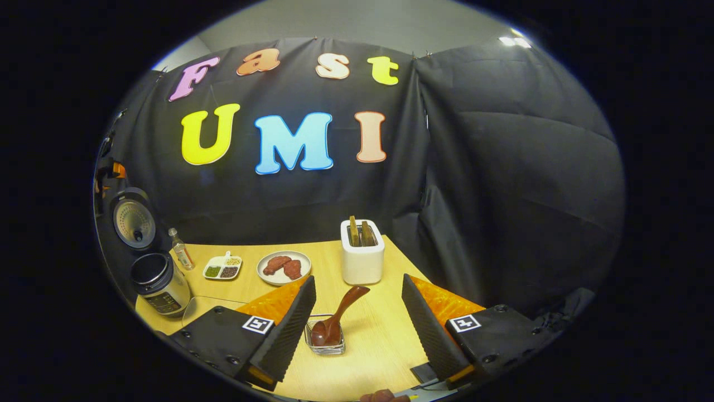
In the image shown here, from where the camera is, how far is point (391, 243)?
0.755 metres

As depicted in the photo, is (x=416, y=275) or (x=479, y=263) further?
(x=479, y=263)

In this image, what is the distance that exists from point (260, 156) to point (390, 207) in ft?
2.432

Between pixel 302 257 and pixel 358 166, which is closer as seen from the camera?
pixel 302 257

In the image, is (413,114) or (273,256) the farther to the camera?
(413,114)

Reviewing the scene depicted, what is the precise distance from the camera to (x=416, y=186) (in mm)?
989

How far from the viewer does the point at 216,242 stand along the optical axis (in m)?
0.697

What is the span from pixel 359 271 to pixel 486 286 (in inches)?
27.74

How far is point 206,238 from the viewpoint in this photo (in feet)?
2.204

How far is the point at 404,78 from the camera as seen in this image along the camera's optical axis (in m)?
0.887

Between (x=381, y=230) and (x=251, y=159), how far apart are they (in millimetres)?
803

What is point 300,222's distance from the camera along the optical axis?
0.842 meters

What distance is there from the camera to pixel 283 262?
589 millimetres

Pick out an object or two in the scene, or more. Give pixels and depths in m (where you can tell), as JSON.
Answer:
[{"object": "plate", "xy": [284, 267], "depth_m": 0.563}, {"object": "small bottle", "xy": [180, 255]}, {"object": "white holder", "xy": [362, 262], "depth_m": 0.477}, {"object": "cooker", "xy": [159, 282]}, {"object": "table", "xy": [385, 335], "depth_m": 0.313}]

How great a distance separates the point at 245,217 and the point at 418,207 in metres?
0.935

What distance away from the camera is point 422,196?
101.0 centimetres

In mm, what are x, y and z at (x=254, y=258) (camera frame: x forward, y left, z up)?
(624, 420, -245)

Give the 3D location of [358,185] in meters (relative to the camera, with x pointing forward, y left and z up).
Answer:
(0.914, -0.015, 0.116)
